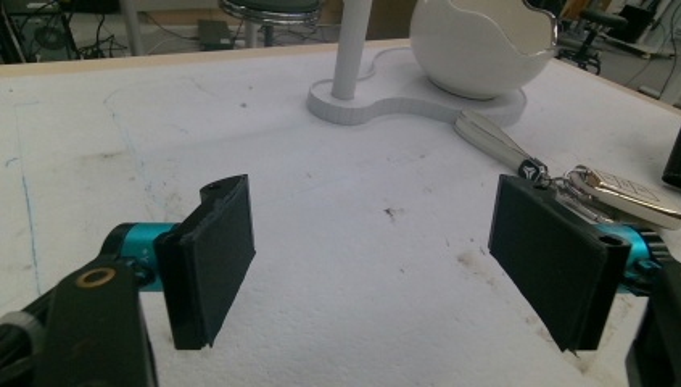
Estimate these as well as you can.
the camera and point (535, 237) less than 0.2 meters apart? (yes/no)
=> yes
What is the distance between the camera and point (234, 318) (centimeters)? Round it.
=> ~15 centimeters
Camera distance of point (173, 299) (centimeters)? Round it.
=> ~7 centimeters
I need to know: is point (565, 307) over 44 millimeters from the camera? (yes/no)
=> yes
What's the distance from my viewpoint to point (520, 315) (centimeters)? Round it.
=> ~17 centimeters
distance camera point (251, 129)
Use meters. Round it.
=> ~0.26 meters
